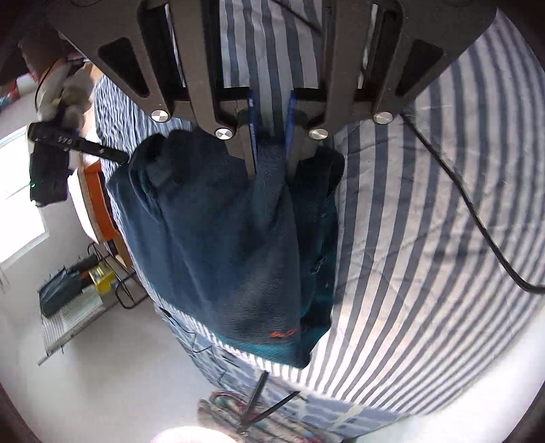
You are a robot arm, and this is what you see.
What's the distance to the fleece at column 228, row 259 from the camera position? Maybe 14.1 cm.
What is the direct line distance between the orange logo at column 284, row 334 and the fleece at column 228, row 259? Roughly 7.7 cm in a straight line.
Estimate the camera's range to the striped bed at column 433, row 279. Roughly 13.9 cm.
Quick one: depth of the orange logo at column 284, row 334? About 15.3 cm.
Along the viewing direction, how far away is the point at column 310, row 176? It's roughly 13.7 cm from the lens.
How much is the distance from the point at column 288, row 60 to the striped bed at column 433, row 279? Somewhere around 22.2 cm.
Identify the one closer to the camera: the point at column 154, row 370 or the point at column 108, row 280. Closer: the point at column 154, row 370
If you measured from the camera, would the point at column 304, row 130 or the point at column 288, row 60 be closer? It looks like the point at column 304, row 130 is nearer.
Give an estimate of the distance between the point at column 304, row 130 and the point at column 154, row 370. I get 200.7 cm.
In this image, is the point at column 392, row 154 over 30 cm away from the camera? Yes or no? No.
